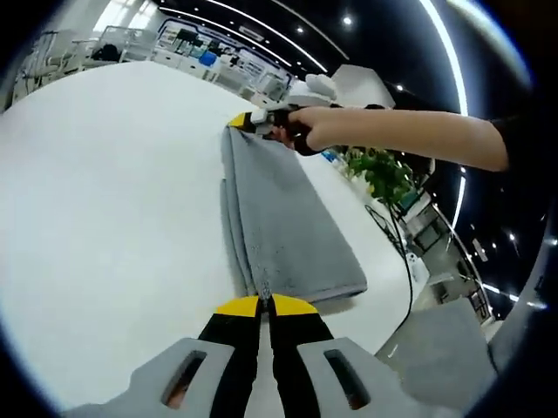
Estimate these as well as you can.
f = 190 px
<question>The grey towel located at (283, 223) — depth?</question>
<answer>It's about 197 mm away.</answer>
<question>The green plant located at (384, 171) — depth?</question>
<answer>It's about 732 mm away.</answer>
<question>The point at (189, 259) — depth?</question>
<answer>It's about 124 mm away.</answer>
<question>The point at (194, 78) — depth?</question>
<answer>It's about 670 mm away.</answer>
